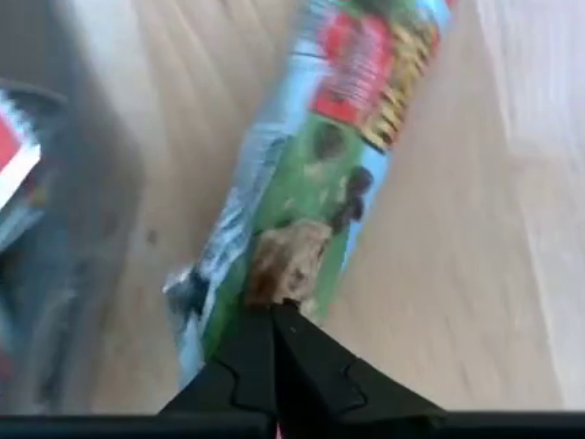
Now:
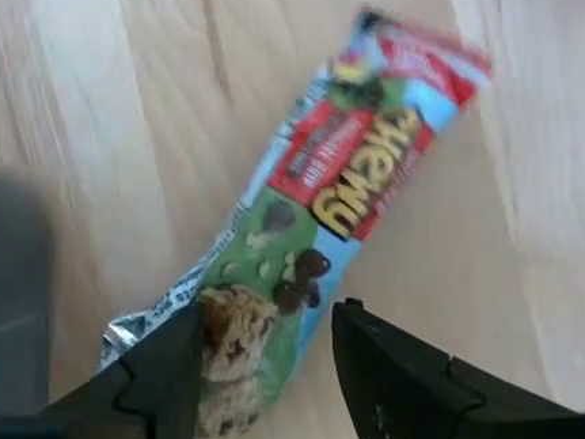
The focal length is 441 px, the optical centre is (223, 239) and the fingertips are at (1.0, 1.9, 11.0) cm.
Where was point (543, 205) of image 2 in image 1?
[538, 106]
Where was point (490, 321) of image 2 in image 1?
[486, 223]
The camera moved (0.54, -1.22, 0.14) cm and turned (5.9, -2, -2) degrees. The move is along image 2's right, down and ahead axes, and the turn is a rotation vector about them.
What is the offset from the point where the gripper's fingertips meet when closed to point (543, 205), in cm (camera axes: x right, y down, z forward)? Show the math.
Match in image 1: (538, 106)
Lens distortion: small
Without the rotation = (538, 106) rotated by (-5.9, 2, 2) degrees = (557, 163)
Disparity in y = 163 - 205 = -42 px
Pixels from centre = 163 - 239 = -76 px
Depth = (focal length * move down - pixels from centre * move ahead) / disparity = (441 * (-1.22) - (-76) * 0.14) / (-42) = (-538.02 - (-10.64)) / (-42) = -527.38 / (-42) = 12.6 cm
Right of the camera = (x - centre x) * depth / focal length = (543 - 223) * 12.6 / 441 = 9.1 cm
Down from the camera = (y - centre y) * depth / focal length = (205 - 239) * 12.6 / 441 = -1.0 cm
From the fingertips = (right, down, depth) - fingertips = (9.1, -1.0, 12.6) - (1.0, 1.9, 11.0) = (8.1, -2.9, 1.6) cm
Between the fingers? no
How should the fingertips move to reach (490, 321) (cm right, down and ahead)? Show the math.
Match in image 1: (486, 223)
Lens distortion: small
Without the rotation = (486, 223) rotated by (-5.9, 2, 2) degrees = (508, 278)
Disparity in y = 278 - 321 = -43 px
Pixels from centre = 278 - 239 = 39 px
Depth = (focal length * move down - pixels from centre * move ahead) / disparity = (441 * (-1.22) - 39 * 0.14) / (-43) = (-538.02 - 5.46) / (-43) = -543.48 / (-43) = 12.6 cm
Right of the camera = (x - centre x) * depth / focal length = (490 - 223) * 12.6 / 441 = 7.6 cm
Down from the camera = (y - centre y) * depth / focal length = (321 - 239) * 12.6 / 441 = 2.3 cm
From the fingertips = (right, down, depth) - fingertips = (7.6, 2.3, 12.6) - (1.0, 1.9, 11.0) = (6.6, 0.4, 1.6) cm
Between the fingers? no
